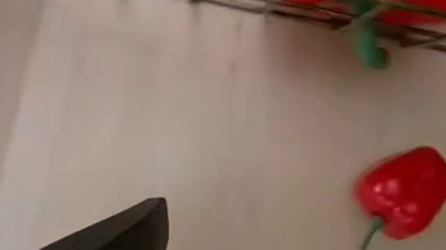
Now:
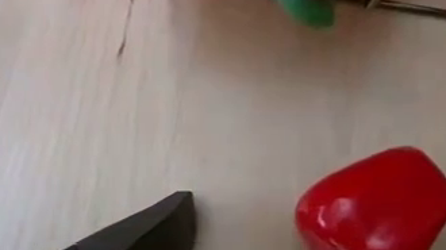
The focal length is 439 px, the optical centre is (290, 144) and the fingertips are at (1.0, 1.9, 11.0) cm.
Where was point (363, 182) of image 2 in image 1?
[404, 169]
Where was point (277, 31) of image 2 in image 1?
[340, 58]
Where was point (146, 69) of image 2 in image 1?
[250, 80]
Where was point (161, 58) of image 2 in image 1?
[260, 74]
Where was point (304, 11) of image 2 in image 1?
[373, 62]
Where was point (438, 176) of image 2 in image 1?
out of view
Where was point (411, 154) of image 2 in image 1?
[431, 152]
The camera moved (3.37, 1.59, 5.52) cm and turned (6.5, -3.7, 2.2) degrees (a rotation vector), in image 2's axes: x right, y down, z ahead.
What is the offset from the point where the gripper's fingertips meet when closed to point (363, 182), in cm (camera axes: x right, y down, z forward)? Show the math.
In image 1: (404, 169)
Lens distortion: small
Corrected for the turn = (404, 169) rotated by (-6.5, 3.7, -2.2) degrees = (438, 215)
Disparity in x = 438 - 363 = 75 px
Pixels from centre = 438 - 290 = 148 px
Depth = (focal length * move right - pixels from centre * move ahead) / disparity = (439 * 3.37 - 148 * 5.52) / 75 = (1479.43 - 816.96) / 75 = 662.47 / 75 = 8.8 cm
Right of the camera = (x - centre x) * depth / focal length = (363 - 290) * 8.8 / 439 = 1.5 cm
Down from the camera = (y - centre y) * depth / focal length = (182 - 144) * 8.8 / 439 = 0.8 cm
Offset = (right, down, depth) - fingertips = (1.5, 0.8, 8.8) - (1.0, 1.9, 11.0) = (0.5, -1.1, -2.2) cm
Would closing now pinch that exact spot? maybe
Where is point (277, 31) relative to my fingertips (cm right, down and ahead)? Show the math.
In image 1: (340, 58)
Lens distortion: small
Corrected for the turn = (340, 58) rotated by (-6.5, 3.7, -2.2) degrees = (366, 106)
Disparity in x = 366 - 277 = 89 px
Pixels from centre = 366 - 290 = 76 px
Depth = (focal length * move right - pixels from centre * move ahead) / disparity = (439 * 3.37 - 76 * 5.52) / 89 = (1479.43 - 419.52) / 89 = 1059.91 / 89 = 11.9 cm
Right of the camera = (x - centre x) * depth / focal length = (277 - 290) * 11.9 / 439 = -0.4 cm
Down from the camera = (y - centre y) * depth / focal length = (31 - 144) * 11.9 / 439 = -3.1 cm
Offset = (right, down, depth) - fingertips = (-0.4, -3.1, 11.9) - (1.0, 1.9, 11.0) = (-1.4, -5.0, 0.9) cm
Would closing now pinch that exact spot? no
